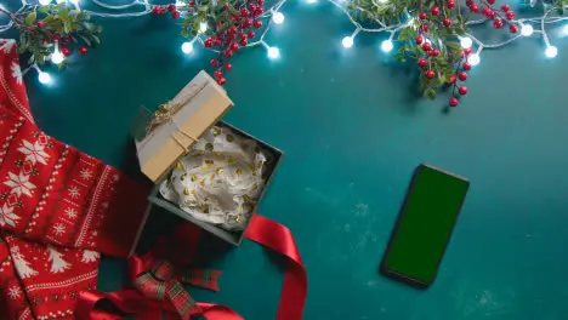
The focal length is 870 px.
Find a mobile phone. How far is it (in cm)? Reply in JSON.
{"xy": [424, 226], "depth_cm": 115.3}
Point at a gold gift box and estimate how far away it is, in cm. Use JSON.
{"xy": [179, 125], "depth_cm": 102.9}
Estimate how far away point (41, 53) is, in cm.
112.3
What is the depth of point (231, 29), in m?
1.121
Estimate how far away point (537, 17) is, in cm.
116.8
